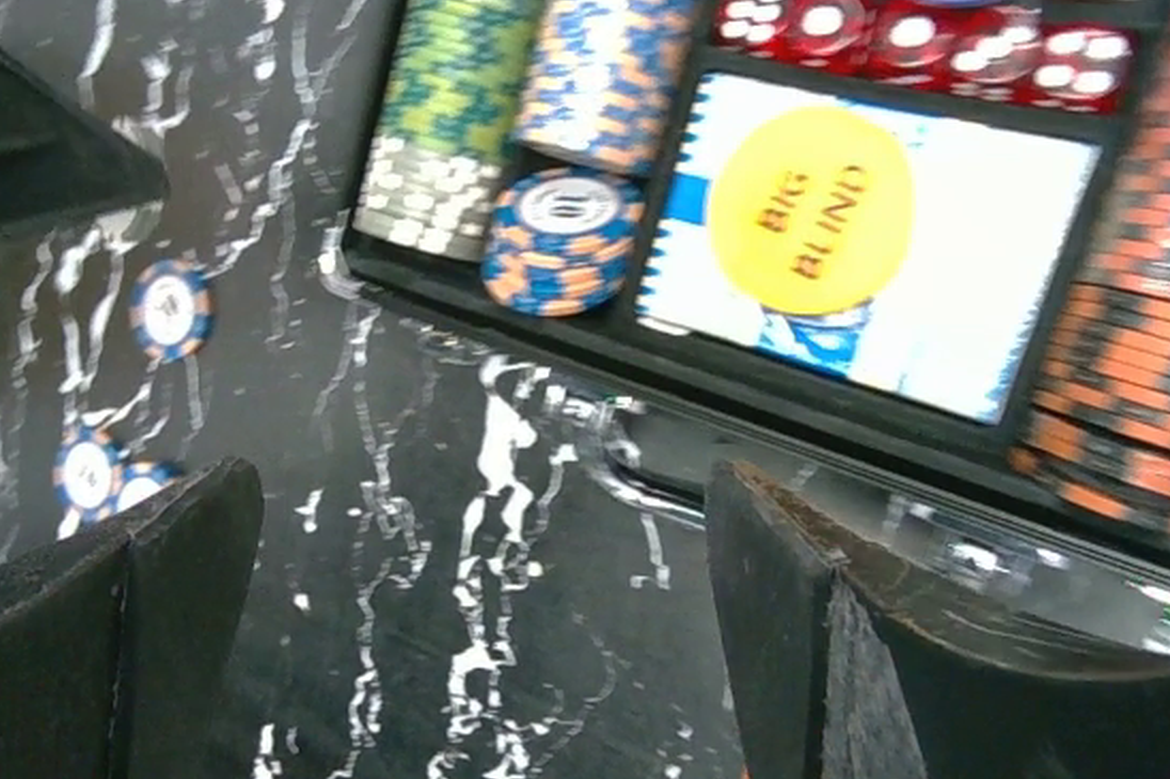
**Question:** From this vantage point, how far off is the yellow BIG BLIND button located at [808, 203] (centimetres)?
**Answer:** 21.7 centimetres

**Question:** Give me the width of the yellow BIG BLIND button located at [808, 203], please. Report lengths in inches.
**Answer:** 1.8 inches

